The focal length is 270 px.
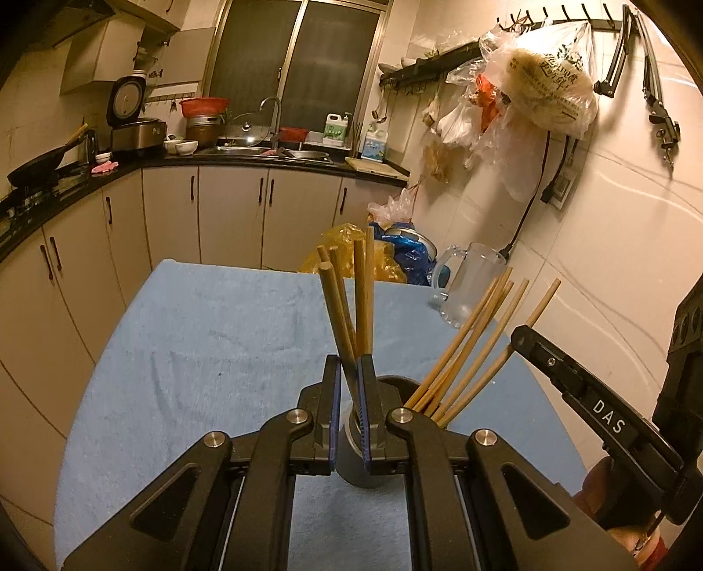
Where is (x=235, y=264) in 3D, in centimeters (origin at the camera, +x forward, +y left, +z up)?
(142.7, 64.5, 16.2)

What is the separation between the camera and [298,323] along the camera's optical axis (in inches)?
15.64

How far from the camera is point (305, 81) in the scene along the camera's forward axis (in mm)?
1382

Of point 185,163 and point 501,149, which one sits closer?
point 501,149

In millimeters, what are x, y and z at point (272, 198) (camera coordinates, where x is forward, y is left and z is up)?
(1248, 384, 468)

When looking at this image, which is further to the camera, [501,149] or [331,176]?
[331,176]

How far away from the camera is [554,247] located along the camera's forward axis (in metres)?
0.494

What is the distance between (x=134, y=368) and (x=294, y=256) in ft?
4.096

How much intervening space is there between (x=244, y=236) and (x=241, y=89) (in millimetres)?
1074

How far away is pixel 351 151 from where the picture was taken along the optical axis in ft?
5.156

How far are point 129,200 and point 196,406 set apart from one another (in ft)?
4.192

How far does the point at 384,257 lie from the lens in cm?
86.0

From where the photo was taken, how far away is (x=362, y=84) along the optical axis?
1.437m

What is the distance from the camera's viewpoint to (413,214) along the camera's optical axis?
1.225m

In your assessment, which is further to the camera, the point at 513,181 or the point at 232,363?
the point at 513,181

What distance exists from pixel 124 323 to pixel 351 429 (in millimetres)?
356

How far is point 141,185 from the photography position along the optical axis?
101.5cm

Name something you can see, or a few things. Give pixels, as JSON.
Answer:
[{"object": "dark cylindrical holder", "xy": [360, 466]}]
